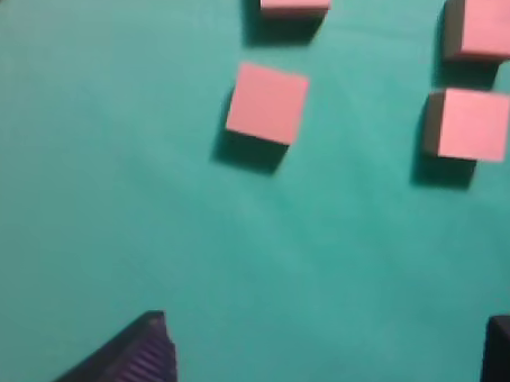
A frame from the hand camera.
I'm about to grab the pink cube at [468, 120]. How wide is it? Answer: 0.037 meters.
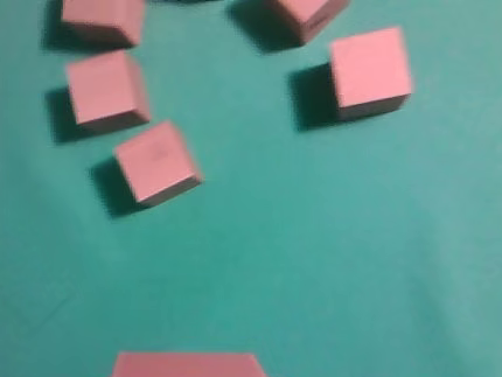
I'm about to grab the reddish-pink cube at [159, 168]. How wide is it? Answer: 0.032 meters.
